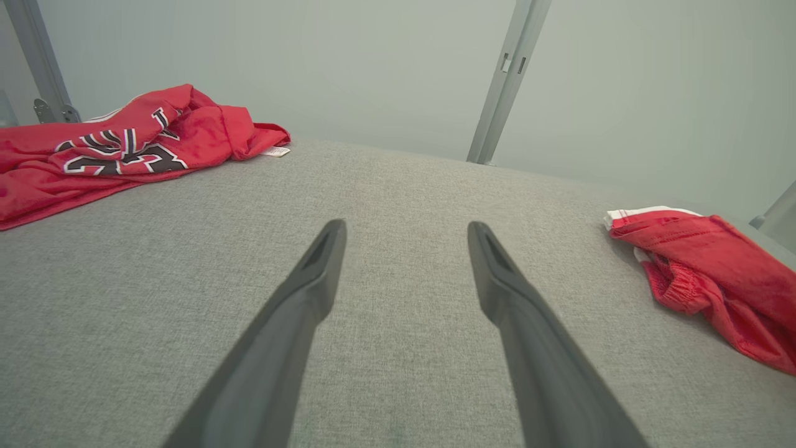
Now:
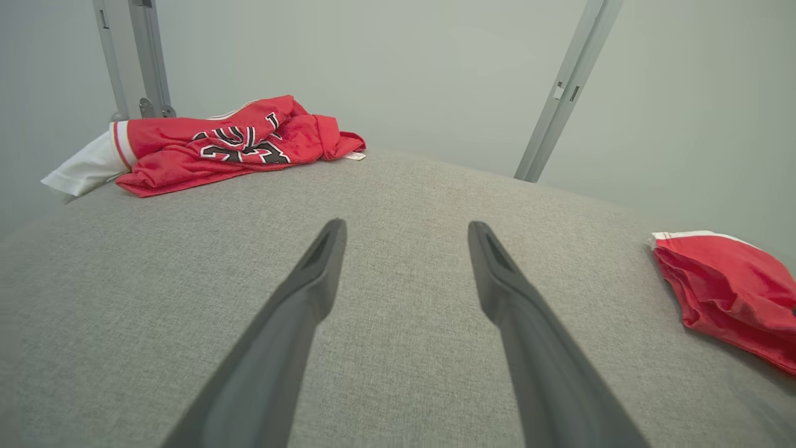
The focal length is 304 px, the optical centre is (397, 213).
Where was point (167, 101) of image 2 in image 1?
[66, 101]
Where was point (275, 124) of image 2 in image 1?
[163, 123]
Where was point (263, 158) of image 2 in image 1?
[151, 166]
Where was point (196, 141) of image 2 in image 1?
[59, 153]
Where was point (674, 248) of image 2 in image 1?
[631, 227]
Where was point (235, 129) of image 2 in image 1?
[109, 134]
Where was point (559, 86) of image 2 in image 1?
[506, 57]
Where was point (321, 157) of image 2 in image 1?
[230, 157]
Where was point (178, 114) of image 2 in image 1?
[83, 115]
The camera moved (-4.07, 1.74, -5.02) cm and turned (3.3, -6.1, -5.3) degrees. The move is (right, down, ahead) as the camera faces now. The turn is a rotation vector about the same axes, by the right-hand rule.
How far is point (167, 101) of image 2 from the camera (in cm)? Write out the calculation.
Same point in image 1: (66, 101)
Lens distortion: too large to triangulate
Estimated depth ≈ 82.2 cm
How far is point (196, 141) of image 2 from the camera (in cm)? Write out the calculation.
Same point in image 1: (59, 153)
Lens distortion: too large to triangulate
Estimated depth ≈ 33.8 cm
